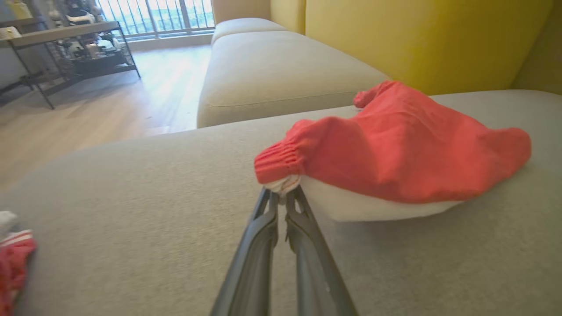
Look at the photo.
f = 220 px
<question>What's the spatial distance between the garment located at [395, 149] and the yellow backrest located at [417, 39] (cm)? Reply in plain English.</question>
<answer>The real-world distance between the garment located at [395, 149] and the yellow backrest located at [417, 39] is approximately 54.6 cm.</answer>
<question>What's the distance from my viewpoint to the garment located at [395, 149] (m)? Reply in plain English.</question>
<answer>Measured from the camera, the garment located at [395, 149] is 0.131 m away.</answer>
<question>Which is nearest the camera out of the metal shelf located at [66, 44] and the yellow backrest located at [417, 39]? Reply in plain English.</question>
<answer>Of the yellow backrest located at [417, 39] and the metal shelf located at [66, 44], the one nearer the lens is the yellow backrest.</answer>
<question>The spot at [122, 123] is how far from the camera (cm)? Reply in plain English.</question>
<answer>The camera is separated from the spot at [122, 123] by 113.6 cm.</answer>
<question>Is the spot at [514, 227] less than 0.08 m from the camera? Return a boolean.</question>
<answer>False</answer>
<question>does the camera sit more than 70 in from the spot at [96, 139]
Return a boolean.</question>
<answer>False</answer>
